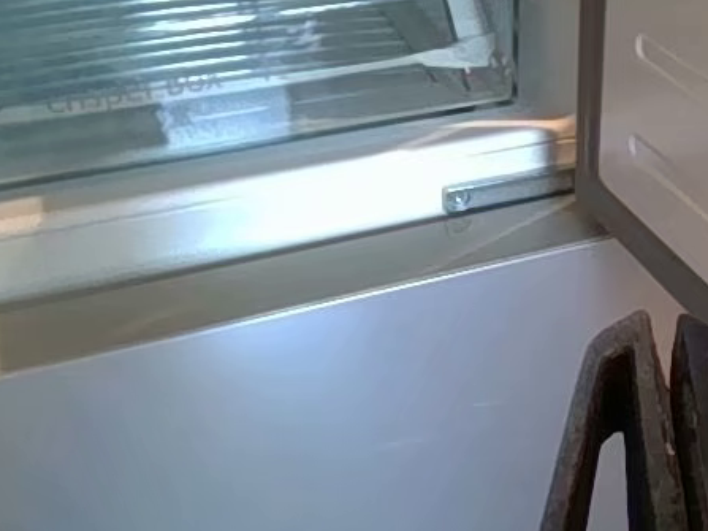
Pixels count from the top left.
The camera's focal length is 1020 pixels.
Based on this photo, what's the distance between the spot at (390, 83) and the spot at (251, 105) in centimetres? about 8.8 cm
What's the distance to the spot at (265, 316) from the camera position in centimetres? about 59.5 cm
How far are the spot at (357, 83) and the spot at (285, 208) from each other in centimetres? about 9.6 cm
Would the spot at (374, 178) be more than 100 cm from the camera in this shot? no
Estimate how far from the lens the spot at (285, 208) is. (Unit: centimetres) about 63.8 cm
